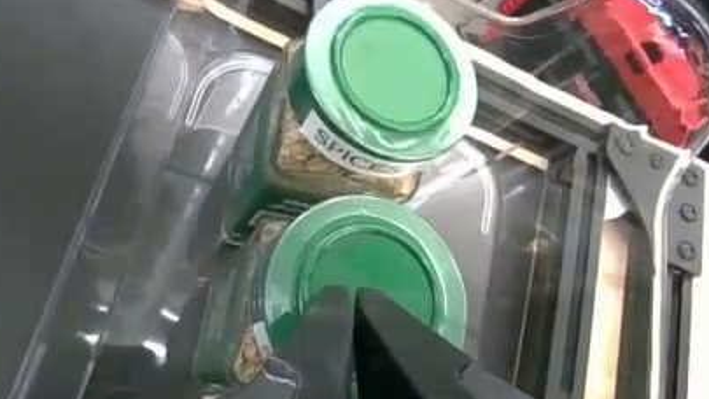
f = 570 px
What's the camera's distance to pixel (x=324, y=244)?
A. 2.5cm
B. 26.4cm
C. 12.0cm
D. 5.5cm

C

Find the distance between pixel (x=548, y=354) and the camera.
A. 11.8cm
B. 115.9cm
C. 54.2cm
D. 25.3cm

D

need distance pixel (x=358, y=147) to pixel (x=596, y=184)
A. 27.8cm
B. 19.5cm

B

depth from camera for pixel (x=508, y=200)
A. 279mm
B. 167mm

A

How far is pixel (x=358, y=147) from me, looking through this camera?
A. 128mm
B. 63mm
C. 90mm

A

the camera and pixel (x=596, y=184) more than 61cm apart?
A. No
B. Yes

A

